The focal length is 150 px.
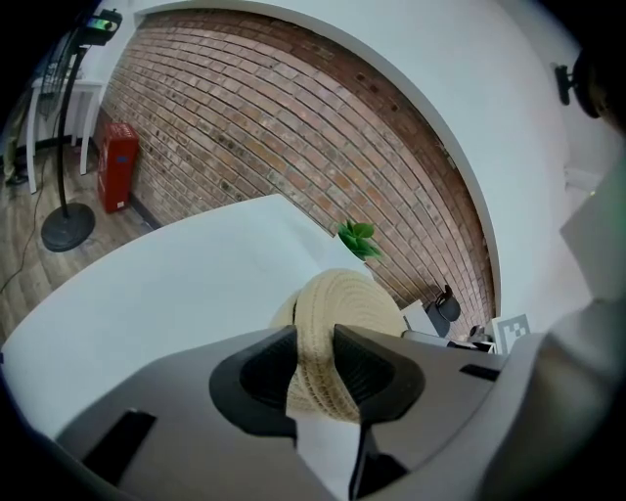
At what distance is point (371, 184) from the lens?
591 mm

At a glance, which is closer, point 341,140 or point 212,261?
point 212,261

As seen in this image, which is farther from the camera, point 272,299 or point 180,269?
point 272,299

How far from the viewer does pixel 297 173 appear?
0.590 meters

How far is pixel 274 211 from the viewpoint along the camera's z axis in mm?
454

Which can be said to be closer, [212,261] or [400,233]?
[212,261]

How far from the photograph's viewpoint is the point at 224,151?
54.7cm

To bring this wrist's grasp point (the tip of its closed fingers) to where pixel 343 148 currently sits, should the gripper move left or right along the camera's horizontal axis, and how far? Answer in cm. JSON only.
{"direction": "right", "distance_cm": 11.2}

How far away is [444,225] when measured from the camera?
2.094 feet

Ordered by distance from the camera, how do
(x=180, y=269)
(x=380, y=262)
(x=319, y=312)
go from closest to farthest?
(x=319, y=312) < (x=180, y=269) < (x=380, y=262)

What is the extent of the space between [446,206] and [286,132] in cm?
84.5

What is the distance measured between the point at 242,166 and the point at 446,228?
1084 millimetres

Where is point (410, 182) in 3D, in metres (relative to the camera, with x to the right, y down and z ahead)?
(0.436, -0.314, 0.569)

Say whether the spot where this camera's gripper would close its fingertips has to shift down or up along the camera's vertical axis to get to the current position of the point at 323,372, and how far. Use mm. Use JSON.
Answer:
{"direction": "down", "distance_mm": 32}

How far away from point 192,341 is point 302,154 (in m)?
0.671

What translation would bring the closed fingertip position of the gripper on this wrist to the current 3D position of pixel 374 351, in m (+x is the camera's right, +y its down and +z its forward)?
(0.022, -0.003, -0.047)

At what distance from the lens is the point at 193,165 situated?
0.573 meters

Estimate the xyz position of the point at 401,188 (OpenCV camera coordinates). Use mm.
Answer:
(395, -287, 586)

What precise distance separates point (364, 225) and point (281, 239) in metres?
0.210

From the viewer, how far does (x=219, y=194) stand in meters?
0.640

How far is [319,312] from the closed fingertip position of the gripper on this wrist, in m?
0.008

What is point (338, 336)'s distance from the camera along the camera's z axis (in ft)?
0.309

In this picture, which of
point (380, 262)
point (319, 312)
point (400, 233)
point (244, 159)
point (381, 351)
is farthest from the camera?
point (380, 262)

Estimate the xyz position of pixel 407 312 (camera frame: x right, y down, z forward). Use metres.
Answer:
(0.493, 0.327, 0.678)

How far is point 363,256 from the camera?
37.3 centimetres

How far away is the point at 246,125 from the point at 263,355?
79.0 centimetres

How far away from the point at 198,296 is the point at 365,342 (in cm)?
18.0
